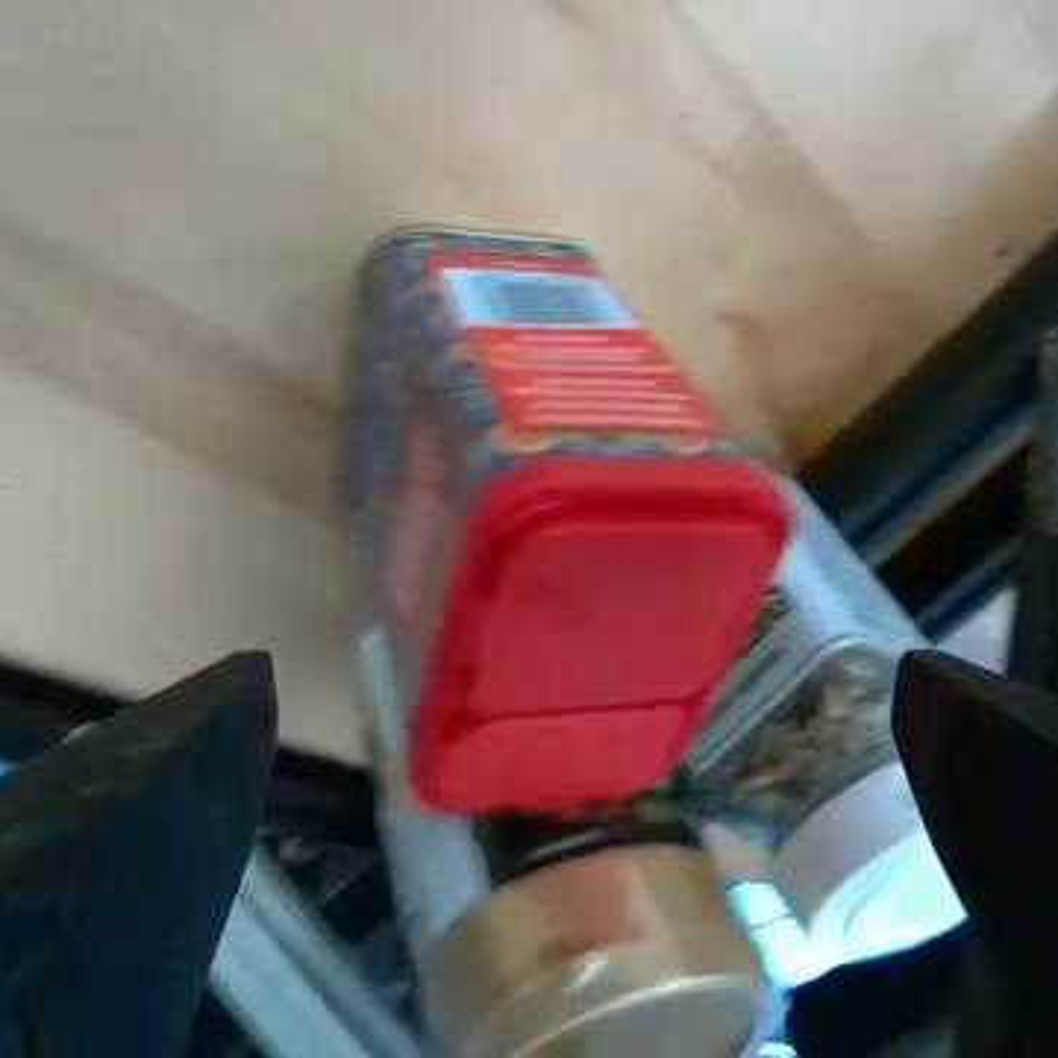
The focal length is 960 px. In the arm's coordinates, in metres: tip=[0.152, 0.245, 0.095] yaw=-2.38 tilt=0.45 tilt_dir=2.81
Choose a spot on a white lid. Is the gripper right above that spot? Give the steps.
White lid: pixel (856, 871)
Spot straight below the gripper: (545, 537)
Gap right in the image ~ 0.047 m
Gap up in the image ~ -0.058 m
Image right, in the arm's axes = (cos(yaw), sin(yaw)) = (cos(-2.38), sin(-2.38)) = (-0.724, -0.690)
Image up, in the arm's axes = (-sin(yaw), cos(yaw)) = (0.690, -0.724)
Move = gap right * image right + gap up * image up = 0.047 * (-0.724, -0.690) + (-0.058) * (0.690, -0.724) = (-0.074, 0.010) m
Goal = tip + move = (0.152, 0.245) + (-0.074, 0.010) = (0.078, 0.255) m
Distance to move = sqrt((-0.074)**2 + 0.010**2) = 0.075 m
Lined up (within 0.02 m)? 0.075 >= 0.02, so no
